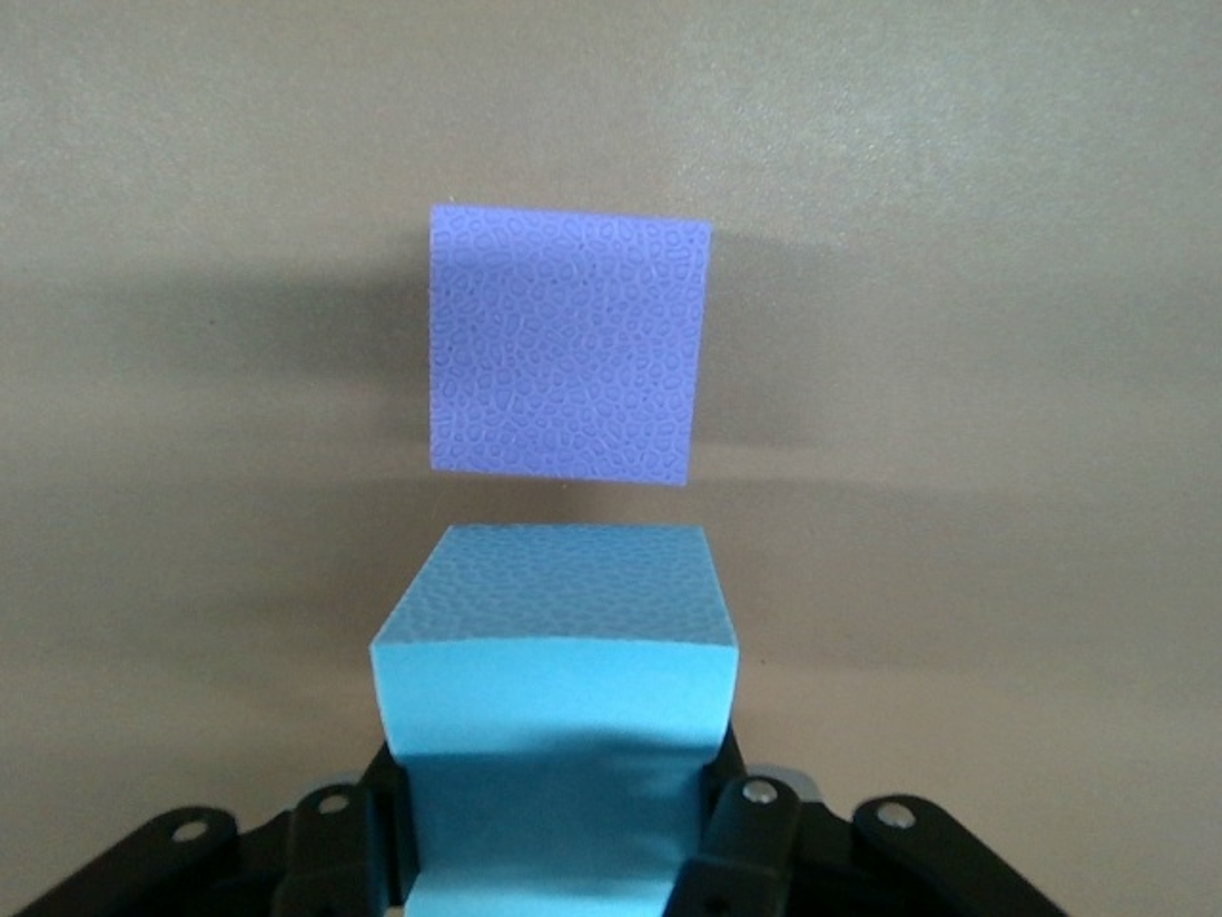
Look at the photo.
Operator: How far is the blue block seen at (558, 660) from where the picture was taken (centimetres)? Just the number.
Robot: 12
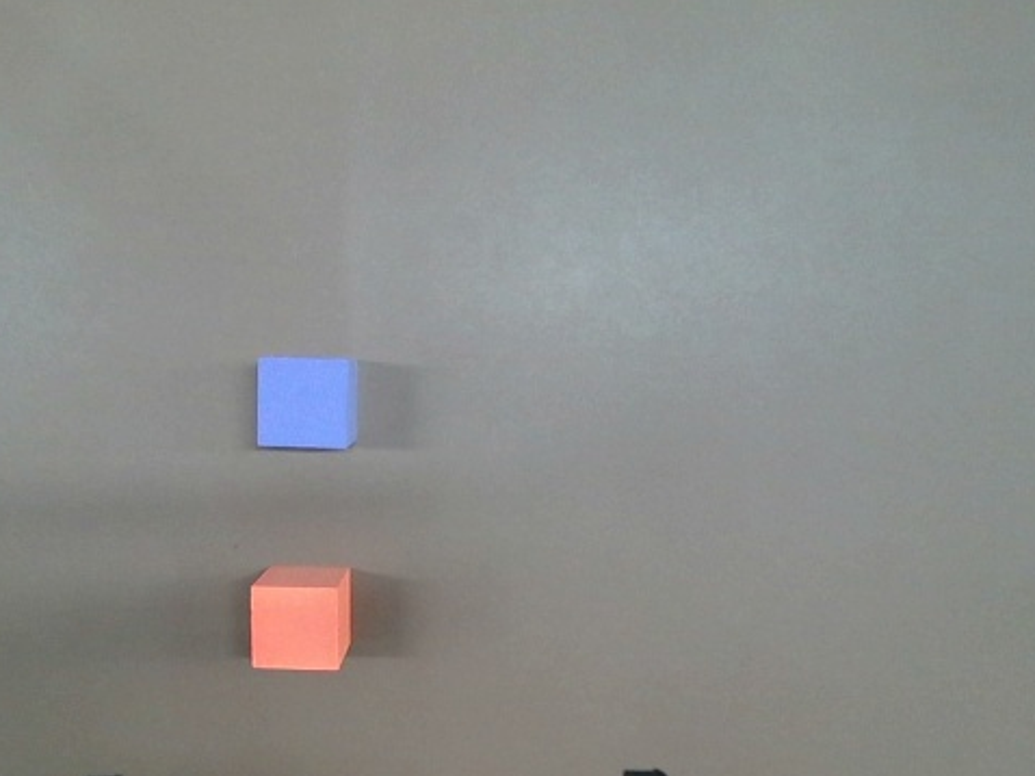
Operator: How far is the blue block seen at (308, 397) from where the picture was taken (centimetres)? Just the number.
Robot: 56
